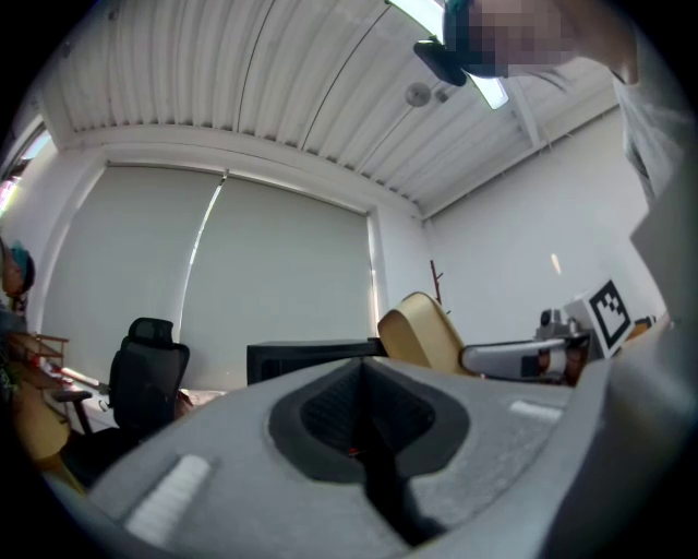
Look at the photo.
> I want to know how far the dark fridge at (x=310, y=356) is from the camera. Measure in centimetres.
The depth is 38.9 cm.
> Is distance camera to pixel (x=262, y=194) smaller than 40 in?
no
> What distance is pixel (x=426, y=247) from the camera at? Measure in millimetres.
It's about 2396 mm away.
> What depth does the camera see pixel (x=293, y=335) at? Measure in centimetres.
Looks like 130.1 cm.
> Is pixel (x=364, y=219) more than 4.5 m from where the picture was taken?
no
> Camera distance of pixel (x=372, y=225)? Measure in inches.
82.4 in, roughly.
